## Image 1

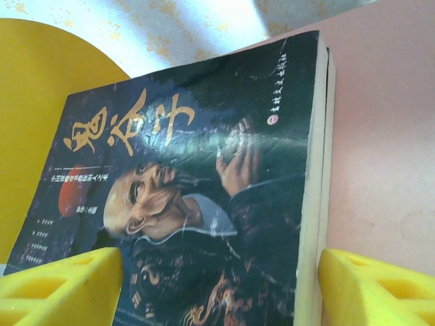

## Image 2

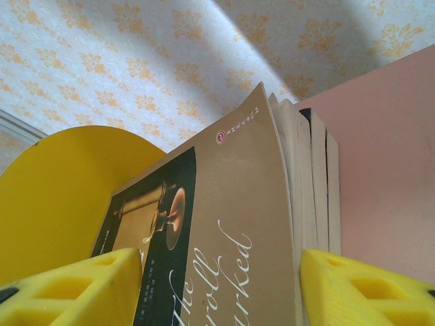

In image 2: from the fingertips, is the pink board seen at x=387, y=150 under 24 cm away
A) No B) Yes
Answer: B) Yes
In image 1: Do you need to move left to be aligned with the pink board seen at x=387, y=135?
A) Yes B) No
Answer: B) No
